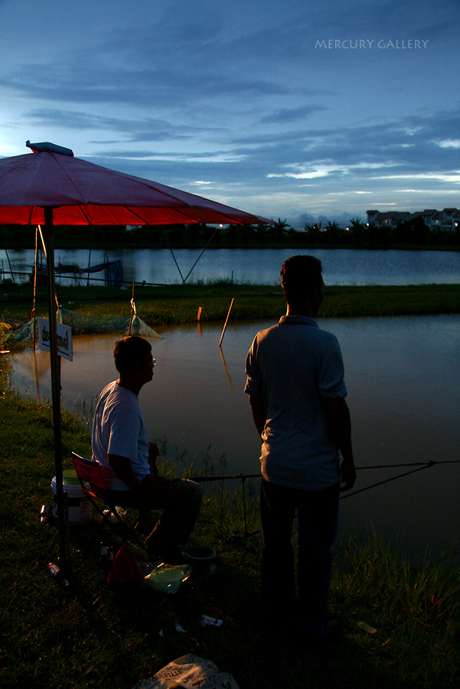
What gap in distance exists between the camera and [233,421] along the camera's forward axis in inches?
262

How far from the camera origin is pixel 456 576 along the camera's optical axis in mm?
3619

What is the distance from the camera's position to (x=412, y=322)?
14.4m

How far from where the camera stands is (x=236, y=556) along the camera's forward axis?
11.1 feet

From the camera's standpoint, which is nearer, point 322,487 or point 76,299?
point 322,487

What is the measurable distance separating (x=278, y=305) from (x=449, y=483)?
1156cm

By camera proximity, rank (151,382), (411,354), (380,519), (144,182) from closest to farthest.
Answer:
(144,182)
(380,519)
(151,382)
(411,354)

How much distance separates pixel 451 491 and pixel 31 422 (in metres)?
4.33

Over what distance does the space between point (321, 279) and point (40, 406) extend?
491 centimetres

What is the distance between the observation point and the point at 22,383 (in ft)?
26.5

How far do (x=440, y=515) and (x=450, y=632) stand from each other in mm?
1860

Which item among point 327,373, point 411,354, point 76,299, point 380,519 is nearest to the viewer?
point 327,373

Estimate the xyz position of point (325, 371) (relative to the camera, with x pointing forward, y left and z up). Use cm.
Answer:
(225, -40, -11)

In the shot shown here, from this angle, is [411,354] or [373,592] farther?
[411,354]

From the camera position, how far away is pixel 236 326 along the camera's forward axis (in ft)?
44.3

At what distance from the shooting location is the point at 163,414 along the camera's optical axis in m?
6.85

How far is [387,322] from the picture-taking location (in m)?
14.3

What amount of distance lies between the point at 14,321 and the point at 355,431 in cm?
828

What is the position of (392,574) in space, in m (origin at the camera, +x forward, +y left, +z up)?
(3.32, -1.01, -1.44)

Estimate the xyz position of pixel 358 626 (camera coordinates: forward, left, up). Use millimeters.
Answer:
(2742, -662, -1453)

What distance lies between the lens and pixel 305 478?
2352mm

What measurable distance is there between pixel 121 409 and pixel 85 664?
3.95ft

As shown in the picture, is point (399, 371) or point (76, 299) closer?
point (399, 371)
